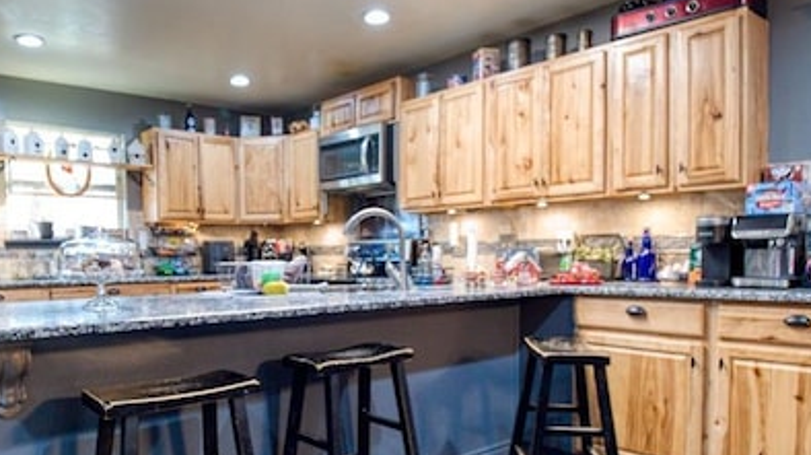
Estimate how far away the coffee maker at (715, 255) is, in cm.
285.2
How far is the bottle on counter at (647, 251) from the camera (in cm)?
339.5
